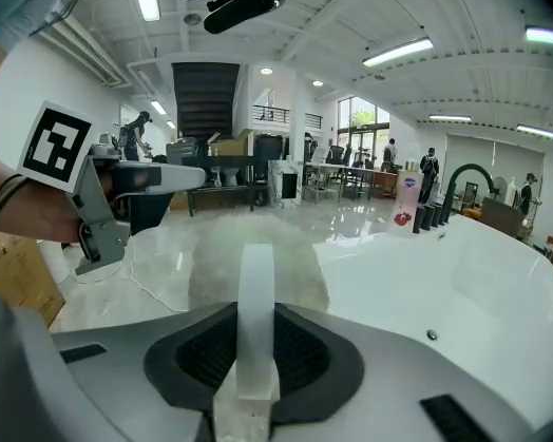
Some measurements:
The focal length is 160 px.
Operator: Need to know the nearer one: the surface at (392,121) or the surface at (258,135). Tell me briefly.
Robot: It's the surface at (258,135).
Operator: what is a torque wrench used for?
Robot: it's used to tighten bolts or nuts to a specific torque.
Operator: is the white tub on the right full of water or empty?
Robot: the tub looks empty.
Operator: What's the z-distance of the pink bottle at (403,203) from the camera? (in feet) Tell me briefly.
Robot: Roughly 1.3 ft.
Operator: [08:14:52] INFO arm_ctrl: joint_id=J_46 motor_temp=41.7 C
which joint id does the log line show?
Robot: the log line shows joint id J_46.
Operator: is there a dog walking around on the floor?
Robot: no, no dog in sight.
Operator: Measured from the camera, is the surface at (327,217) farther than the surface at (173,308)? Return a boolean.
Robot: true
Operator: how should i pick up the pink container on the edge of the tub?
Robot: grip it gently around its sides and lift it straight up so it doesn't tip into the tub.
